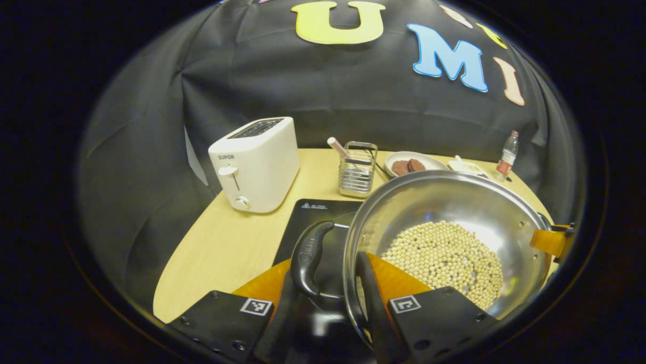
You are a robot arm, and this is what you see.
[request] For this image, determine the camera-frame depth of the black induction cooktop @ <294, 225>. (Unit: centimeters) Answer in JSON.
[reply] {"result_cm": 26.4}
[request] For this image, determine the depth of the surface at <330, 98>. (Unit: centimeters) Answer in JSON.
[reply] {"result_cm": 52.1}
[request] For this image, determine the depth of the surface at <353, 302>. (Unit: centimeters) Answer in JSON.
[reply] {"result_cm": 8.3}
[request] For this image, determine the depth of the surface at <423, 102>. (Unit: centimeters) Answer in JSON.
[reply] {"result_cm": 47.4}
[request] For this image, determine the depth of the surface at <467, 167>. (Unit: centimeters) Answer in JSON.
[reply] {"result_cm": 46.1}
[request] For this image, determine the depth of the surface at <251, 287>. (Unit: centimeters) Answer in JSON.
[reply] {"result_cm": 8.3}
